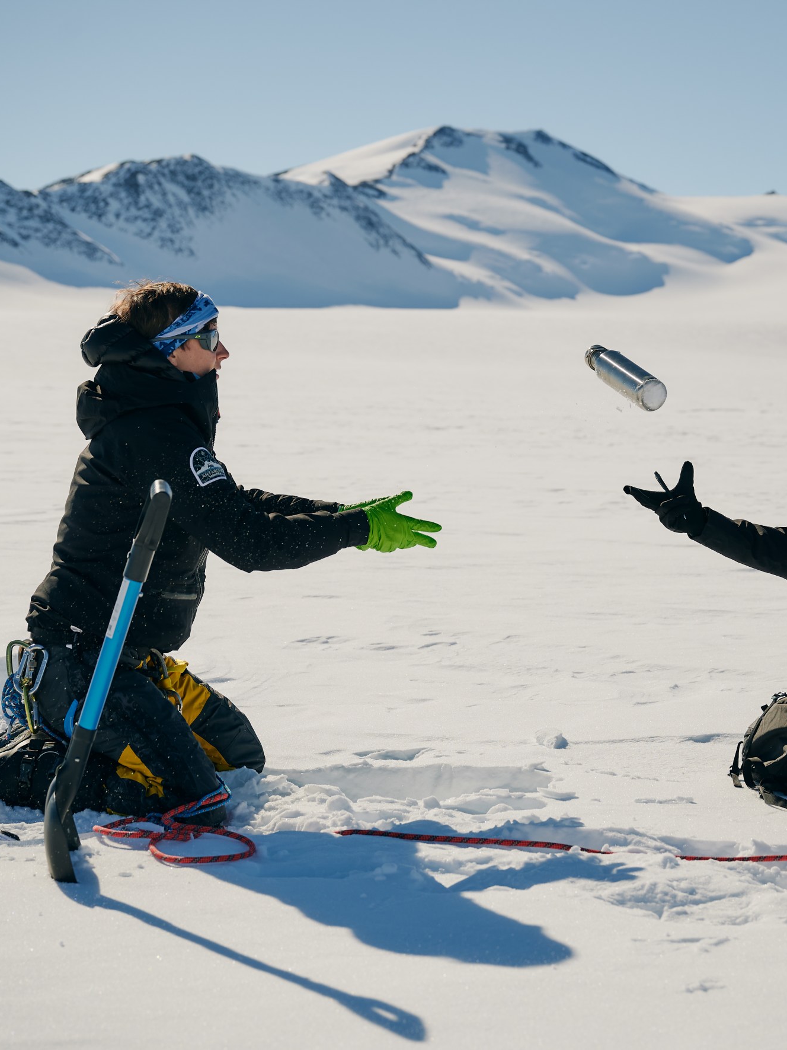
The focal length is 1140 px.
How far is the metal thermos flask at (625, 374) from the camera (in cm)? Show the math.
Edge pixels: (586, 351), (663, 403)
True size ≈ 31.2 cm
Size in the image = √((663 - 586)² + (403 - 351)²) = 93 px
Depth = focal length · true size / size in the image = 1140 · 31.2 / 93 = 382.5 cm
